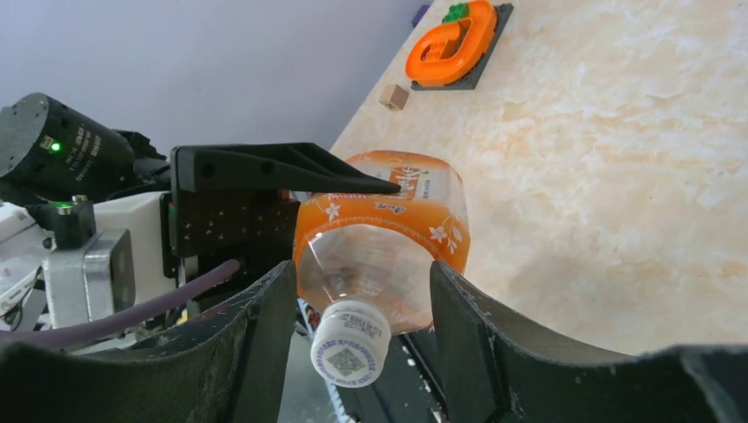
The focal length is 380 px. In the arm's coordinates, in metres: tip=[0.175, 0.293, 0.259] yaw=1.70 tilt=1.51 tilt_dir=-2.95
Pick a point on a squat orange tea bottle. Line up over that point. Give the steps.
Squat orange tea bottle: pixel (372, 238)
Going straight down, the gripper lands at: (587, 371)
Gap right in the image: about -0.015 m
Gap up in the image: about 0.029 m
Image right, in the arm's axes = (cos(yaw), sin(yaw)) = (cos(1.70), sin(1.70)) = (-0.129, 0.992)
Image up, in the arm's axes = (-sin(yaw), cos(yaw)) = (-0.992, -0.129)
Move = gap right * image right + gap up * image up = -0.015 * (-0.129, 0.992) + 0.029 * (-0.992, -0.129) = (-0.027, -0.019) m
New position = tip + move = (0.175, 0.293) + (-0.027, -0.019) = (0.148, 0.274) m
Distance to move = sqrt((-0.027)^2 + (-0.019)^2) = 0.033 m
Lined up already (within 0.02 m)? 0.033 >= 0.02, so no
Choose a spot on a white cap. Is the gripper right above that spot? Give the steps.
White cap: pixel (354, 334)
Going straight down, the gripper lands at: (587, 371)
Gap right in the image: about -0.013 m
Gap up in the image: about -0.022 m, after correcting for the viewing angle (in raw pixels, the point is above the landing spot)
Image right, in the arm's axes = (cos(yaw), sin(yaw)) = (cos(1.70), sin(1.70)) = (-0.129, 0.992)
Image up, in the arm's axes = (-sin(yaw), cos(yaw)) = (-0.992, -0.129)
Move = gap right * image right + gap up * image up = -0.013 * (-0.129, 0.992) + (-0.022) * (-0.992, -0.129) = (0.024, -0.010) m
New position = tip + move = (0.175, 0.293) + (0.024, -0.010) = (0.199, 0.283) m
Distance to move = sqrt(0.024^2 + (-0.010)^2) = 0.026 m
Lined up (within 0.02 m)? 0.026 >= 0.02, so no
